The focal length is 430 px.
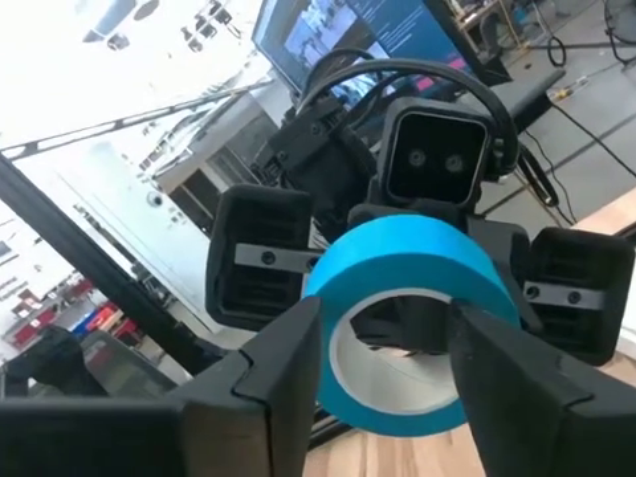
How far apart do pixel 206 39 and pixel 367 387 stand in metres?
3.920

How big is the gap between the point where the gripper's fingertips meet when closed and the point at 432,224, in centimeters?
2.6

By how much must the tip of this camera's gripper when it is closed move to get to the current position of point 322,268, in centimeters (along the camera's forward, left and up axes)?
(0.7, 1.6, 1.1)

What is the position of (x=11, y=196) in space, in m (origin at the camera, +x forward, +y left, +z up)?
(0.526, 0.359, 0.049)

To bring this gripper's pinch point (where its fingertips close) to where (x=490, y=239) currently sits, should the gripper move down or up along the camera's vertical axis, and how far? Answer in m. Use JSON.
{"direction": "up", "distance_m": 0.019}

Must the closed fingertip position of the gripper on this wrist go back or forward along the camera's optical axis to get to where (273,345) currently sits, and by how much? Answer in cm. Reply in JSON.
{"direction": "back", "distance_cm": 3.0}

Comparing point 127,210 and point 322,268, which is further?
point 127,210

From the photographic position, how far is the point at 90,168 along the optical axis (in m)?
3.217

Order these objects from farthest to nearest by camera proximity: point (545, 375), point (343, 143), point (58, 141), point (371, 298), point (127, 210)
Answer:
point (127, 210), point (58, 141), point (343, 143), point (371, 298), point (545, 375)

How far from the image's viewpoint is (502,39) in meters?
3.718

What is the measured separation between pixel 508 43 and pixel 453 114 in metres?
4.264

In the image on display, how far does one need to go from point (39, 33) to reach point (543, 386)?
3.540m

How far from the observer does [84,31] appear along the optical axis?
3.017m

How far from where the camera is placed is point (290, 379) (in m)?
0.072

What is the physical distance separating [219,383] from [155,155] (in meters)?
3.828

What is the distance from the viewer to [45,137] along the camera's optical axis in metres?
2.909

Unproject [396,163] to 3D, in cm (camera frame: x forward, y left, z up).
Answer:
(20.3, -3.8, 3.5)

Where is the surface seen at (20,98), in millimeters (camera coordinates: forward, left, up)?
(2774, 1835, 866)

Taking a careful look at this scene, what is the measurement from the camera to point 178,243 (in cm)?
347.7

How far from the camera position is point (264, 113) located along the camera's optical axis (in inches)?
154.60

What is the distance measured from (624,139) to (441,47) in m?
2.245

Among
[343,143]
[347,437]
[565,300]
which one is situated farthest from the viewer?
[347,437]

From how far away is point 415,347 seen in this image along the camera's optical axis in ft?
0.443

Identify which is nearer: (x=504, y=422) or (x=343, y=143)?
(x=504, y=422)

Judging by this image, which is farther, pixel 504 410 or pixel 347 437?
pixel 347 437

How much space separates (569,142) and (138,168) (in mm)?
3092

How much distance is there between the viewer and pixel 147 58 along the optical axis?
3.354 meters
